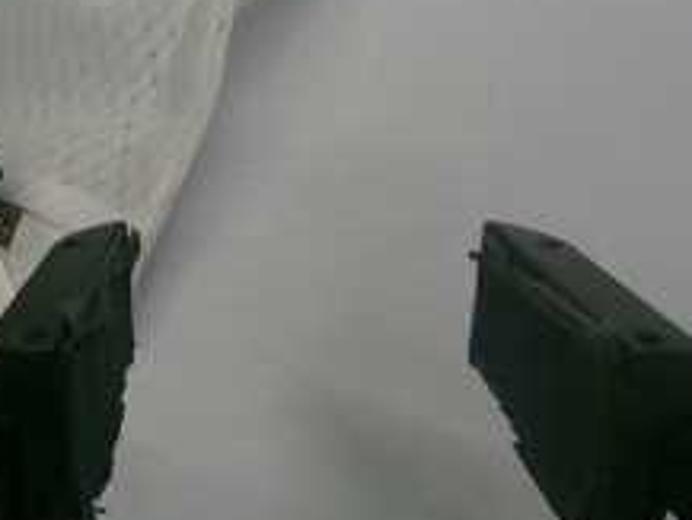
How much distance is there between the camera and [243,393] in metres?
0.138

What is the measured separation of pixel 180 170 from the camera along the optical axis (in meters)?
0.157

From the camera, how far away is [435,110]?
0.180 m

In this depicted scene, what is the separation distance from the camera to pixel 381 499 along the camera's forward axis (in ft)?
0.426

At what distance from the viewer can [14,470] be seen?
0.066 meters

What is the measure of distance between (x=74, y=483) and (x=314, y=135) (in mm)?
121

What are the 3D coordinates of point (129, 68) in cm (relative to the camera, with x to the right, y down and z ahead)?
(-5.6, -5.0, 17.2)

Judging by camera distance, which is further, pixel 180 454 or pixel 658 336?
pixel 180 454

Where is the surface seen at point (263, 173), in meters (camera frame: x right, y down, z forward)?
(-0.020, -0.021, 0.167)

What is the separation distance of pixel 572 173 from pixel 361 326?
65 millimetres

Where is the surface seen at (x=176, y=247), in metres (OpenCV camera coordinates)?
(-0.039, -0.003, 0.155)

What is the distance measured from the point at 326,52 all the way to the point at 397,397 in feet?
0.322

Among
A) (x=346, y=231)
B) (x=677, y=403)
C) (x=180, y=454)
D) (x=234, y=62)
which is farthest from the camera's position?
(x=234, y=62)

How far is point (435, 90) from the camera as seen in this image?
7.22 inches

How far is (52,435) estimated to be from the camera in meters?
0.066

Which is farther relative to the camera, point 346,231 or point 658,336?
point 346,231

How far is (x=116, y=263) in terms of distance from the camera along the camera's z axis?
0.282 feet

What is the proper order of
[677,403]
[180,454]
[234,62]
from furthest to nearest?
[234,62]
[180,454]
[677,403]

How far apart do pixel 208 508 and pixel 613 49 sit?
15.6 centimetres

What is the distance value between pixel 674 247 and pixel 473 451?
2.62 inches

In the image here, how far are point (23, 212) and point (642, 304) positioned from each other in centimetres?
13.4

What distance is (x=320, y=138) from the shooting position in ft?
0.568

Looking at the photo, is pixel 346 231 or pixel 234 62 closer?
pixel 346 231
